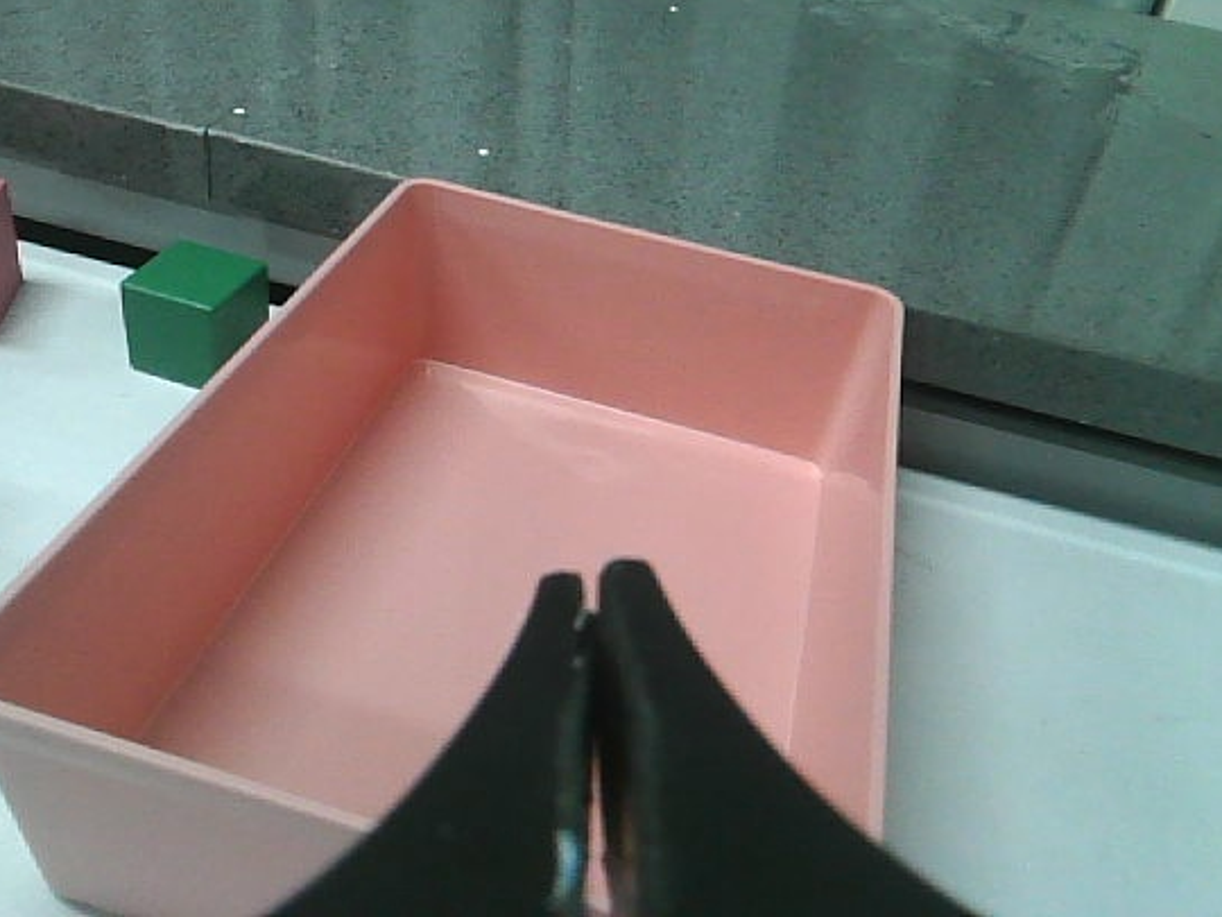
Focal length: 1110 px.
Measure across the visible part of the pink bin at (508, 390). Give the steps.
Actual size ≈ 25.6 cm
Edge pixels: (56, 542), (891, 562)
Size in the image = sqrt((891 - 56)^2 + (562 - 542)^2) = 835 px
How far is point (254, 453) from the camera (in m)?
0.42
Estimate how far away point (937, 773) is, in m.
0.42
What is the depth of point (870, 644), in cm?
34.6
